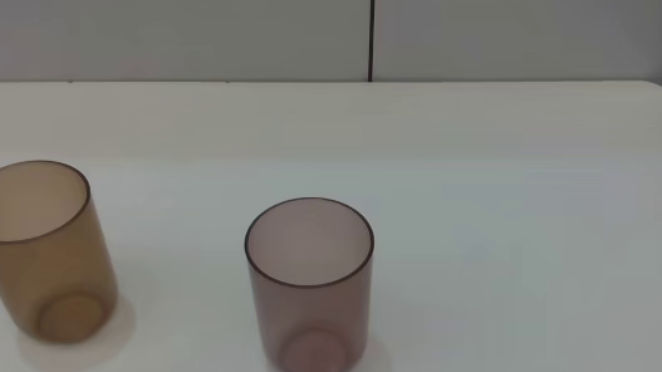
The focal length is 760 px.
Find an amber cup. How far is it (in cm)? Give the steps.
Pixel: (42, 251)
Edges: (4, 167), (95, 332)
Apparent span = √((95 − 4)² + (332 − 167)²) = 188 px
Real span ≈ 10.6 cm
Distance from the camera = focal length × real span ÷ apparent span = 760 × 10.6 ÷ 188 = 42.9 cm
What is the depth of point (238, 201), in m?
0.550
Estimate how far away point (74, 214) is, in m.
0.444
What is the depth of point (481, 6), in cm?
62.5
